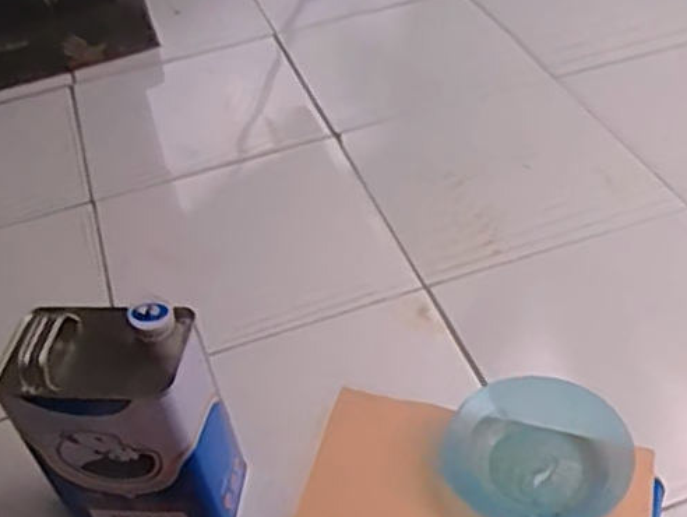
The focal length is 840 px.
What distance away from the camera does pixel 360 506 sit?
1.857 ft

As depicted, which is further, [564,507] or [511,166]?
[511,166]

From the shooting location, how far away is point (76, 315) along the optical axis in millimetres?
759

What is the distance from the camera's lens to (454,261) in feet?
3.535

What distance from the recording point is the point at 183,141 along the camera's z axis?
178.7 centimetres

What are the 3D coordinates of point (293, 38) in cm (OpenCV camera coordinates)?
(-10.3, -45.8, 177.8)

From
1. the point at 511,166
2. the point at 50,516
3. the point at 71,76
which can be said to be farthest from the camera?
the point at 71,76

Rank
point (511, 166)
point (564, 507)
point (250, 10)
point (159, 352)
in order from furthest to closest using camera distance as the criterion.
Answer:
point (250, 10) > point (511, 166) > point (159, 352) > point (564, 507)

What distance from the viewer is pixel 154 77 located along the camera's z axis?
1.595 meters

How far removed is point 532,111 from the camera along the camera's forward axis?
1332 mm

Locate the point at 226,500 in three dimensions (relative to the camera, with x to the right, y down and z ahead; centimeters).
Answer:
(-11.6, 24.1, 83.1)

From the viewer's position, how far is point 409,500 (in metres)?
0.564

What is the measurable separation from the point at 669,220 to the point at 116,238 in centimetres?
79.1

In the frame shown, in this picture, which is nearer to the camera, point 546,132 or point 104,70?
point 546,132

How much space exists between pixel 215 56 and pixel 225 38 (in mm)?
44

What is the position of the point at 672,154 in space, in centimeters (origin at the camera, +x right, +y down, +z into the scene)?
(47.7, -15.1, 121.3)

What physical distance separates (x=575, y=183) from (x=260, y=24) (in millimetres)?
793

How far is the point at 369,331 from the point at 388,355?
3.9 cm

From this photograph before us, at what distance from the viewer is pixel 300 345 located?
1.024m

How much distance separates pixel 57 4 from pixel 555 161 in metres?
0.898

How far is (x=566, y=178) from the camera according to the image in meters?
1.193

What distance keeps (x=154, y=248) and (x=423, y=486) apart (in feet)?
2.662

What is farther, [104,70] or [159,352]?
[104,70]
